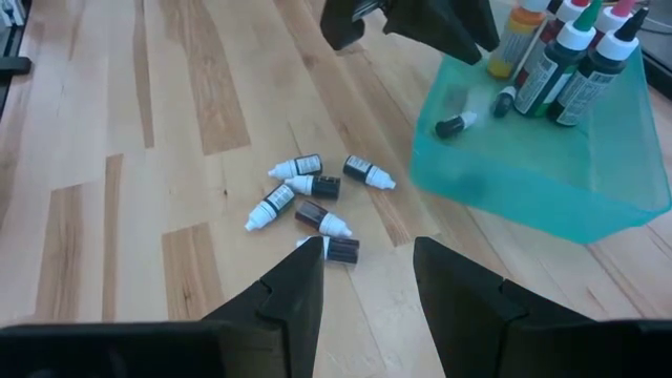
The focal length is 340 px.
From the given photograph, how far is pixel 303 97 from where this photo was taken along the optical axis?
1.252 ft

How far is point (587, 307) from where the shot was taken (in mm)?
258

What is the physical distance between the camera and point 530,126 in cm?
37.0

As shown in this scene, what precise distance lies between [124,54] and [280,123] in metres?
0.230

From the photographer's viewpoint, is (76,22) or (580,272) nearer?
(580,272)

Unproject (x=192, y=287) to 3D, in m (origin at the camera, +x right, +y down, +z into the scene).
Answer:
(-0.108, 0.072, 0.254)

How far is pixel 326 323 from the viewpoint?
0.243 metres

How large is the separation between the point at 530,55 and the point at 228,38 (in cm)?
36.6

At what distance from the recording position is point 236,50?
42.5cm

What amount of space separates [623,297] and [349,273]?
215 millimetres

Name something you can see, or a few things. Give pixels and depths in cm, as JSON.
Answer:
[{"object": "white cap", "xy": [469, 119], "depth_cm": 35.8}]

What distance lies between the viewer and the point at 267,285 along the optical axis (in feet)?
0.239

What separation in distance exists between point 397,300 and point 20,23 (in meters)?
0.572

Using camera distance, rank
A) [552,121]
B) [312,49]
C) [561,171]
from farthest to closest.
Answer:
[312,49], [552,121], [561,171]

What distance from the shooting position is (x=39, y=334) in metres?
0.035

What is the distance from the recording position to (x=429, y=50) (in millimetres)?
444

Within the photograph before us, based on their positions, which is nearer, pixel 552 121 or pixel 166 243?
pixel 166 243

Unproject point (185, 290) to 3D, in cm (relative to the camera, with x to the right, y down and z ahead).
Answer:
(-11.3, 7.4, 25.2)
